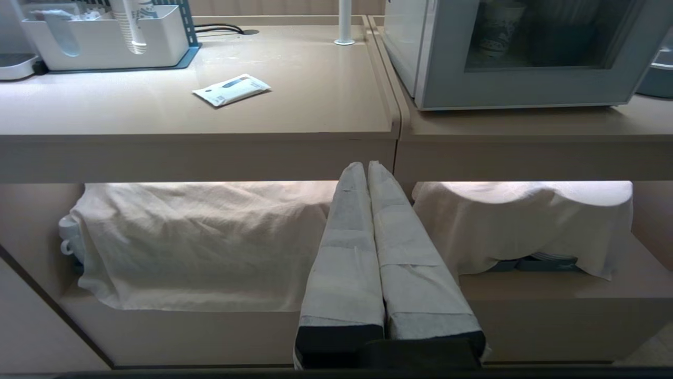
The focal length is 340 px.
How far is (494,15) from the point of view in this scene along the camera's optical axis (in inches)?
24.75

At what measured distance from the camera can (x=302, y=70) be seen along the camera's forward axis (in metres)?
0.768

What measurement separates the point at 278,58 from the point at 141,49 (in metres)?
0.302

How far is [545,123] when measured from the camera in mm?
582

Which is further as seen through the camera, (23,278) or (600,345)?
(600,345)

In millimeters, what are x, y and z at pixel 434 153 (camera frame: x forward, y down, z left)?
(583, -70, -169)

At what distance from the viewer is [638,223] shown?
3.410 feet

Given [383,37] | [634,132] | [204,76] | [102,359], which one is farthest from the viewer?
[102,359]

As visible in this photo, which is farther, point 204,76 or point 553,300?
point 553,300

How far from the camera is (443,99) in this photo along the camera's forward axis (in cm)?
57.7

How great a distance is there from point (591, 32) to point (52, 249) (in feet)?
4.131

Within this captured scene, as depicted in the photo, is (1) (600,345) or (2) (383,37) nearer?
(2) (383,37)

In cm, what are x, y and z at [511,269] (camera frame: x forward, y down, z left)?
(94.5, 20.8, -48.8)

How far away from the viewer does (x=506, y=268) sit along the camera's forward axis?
939 mm

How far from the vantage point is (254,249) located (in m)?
0.868

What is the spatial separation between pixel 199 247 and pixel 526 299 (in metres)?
0.862

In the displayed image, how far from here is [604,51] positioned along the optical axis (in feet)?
1.852

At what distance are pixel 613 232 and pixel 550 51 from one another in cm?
50.3

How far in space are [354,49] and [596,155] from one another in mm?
591

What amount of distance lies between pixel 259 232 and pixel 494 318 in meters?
0.685

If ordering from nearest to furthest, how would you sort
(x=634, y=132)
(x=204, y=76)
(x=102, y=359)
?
(x=634, y=132) < (x=204, y=76) < (x=102, y=359)

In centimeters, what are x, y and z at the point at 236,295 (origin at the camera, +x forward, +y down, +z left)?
(89.3, 26.1, 25.9)

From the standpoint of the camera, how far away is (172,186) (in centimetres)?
90.8
